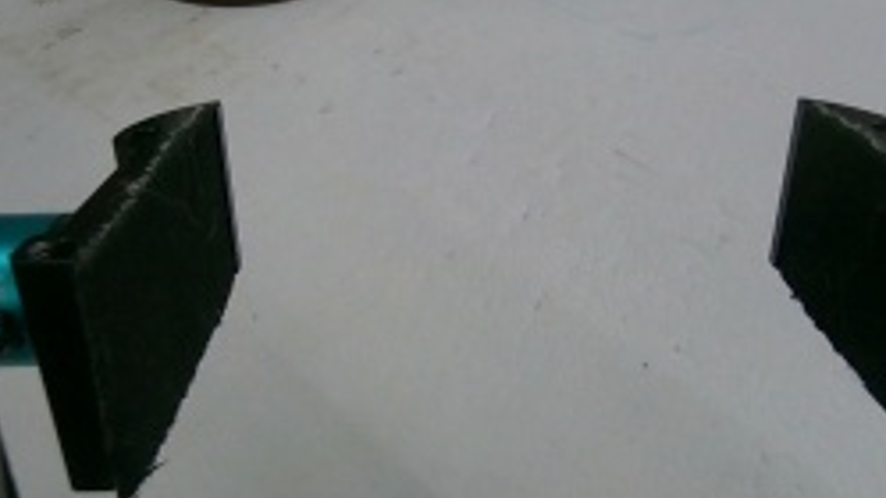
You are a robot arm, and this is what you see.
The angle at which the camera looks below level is 49 degrees.
